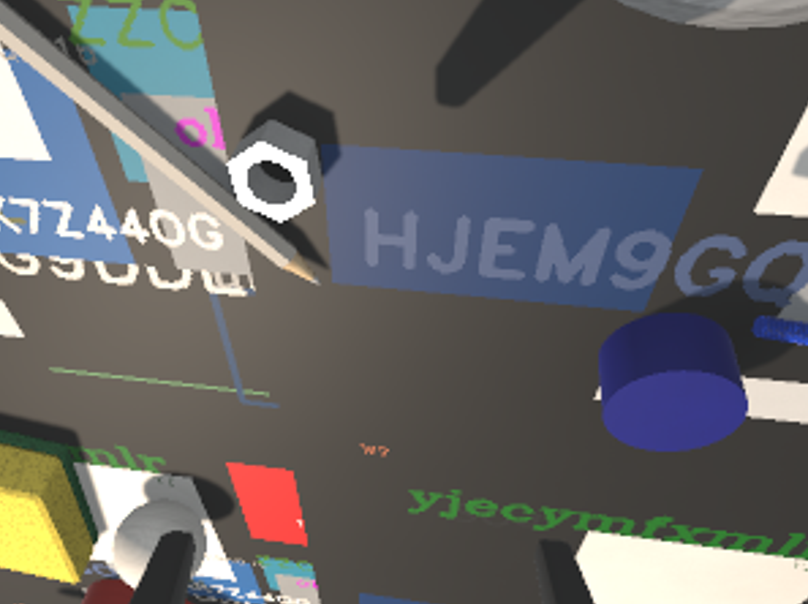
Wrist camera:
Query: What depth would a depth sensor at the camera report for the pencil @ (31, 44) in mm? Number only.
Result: 142
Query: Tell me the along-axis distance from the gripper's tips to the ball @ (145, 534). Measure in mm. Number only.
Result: 87
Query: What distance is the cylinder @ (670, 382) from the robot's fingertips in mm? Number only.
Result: 91
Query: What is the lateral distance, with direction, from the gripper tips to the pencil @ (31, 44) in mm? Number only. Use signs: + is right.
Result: -75
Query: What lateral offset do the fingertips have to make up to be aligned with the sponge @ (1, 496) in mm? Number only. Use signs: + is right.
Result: -157
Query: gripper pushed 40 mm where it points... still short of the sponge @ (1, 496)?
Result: yes
